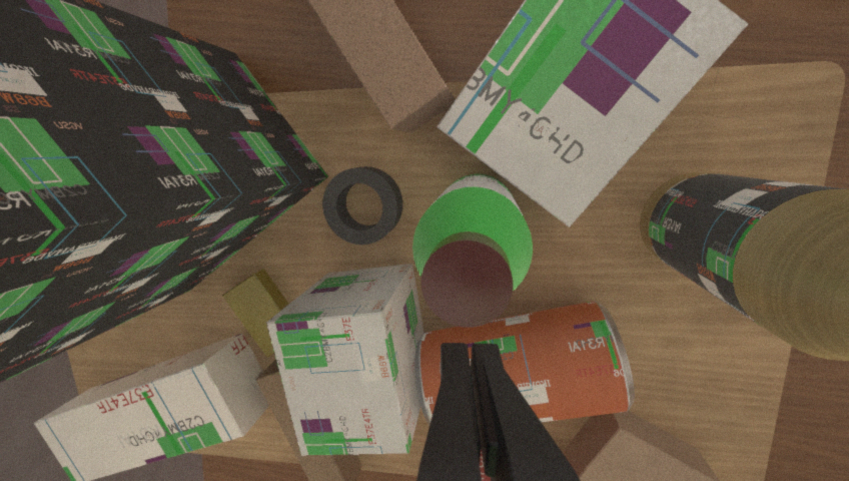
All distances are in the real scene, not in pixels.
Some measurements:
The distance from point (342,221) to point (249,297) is 10 centimeters.
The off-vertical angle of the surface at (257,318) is 90°.
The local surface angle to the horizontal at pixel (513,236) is 66°.
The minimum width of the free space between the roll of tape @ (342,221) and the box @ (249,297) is 7 centimeters.
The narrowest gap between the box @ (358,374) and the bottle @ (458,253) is 3 centimeters.
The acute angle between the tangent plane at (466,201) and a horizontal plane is 66°.
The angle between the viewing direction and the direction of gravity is 16°.
